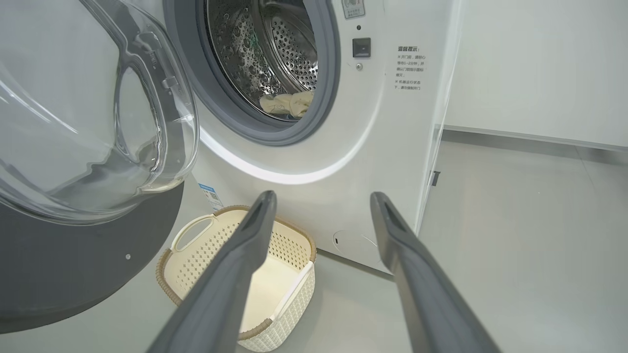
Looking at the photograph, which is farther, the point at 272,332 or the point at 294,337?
the point at 294,337

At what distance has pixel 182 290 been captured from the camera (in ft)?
1.473

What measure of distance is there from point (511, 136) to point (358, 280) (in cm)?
71.2

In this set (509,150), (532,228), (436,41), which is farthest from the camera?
(509,150)

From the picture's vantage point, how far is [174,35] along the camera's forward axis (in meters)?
0.383

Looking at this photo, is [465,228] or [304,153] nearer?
[304,153]

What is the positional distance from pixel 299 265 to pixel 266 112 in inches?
13.24

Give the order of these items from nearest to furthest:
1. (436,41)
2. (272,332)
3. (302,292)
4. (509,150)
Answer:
(436,41) → (272,332) → (302,292) → (509,150)

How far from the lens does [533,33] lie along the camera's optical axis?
602mm

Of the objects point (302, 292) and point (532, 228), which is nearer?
point (302, 292)

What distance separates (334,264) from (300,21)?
0.592 m

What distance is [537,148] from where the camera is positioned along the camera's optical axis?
804 mm

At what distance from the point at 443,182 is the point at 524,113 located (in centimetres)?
33.0

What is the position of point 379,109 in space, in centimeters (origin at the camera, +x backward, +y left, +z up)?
(-28.7, -7.8, 7.9)

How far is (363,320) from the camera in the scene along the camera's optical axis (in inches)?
17.71

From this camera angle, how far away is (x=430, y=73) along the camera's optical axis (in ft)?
0.785

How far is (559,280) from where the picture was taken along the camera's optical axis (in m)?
0.459

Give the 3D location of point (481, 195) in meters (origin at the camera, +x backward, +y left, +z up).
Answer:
(-0.670, -0.470, -0.054)

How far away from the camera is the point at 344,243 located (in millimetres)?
492

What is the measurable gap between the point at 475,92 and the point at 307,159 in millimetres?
656

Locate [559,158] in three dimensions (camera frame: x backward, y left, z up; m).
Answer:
(-0.754, -0.798, 0.059)

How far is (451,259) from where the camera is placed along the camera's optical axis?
52.8 centimetres

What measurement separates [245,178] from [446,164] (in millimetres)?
651
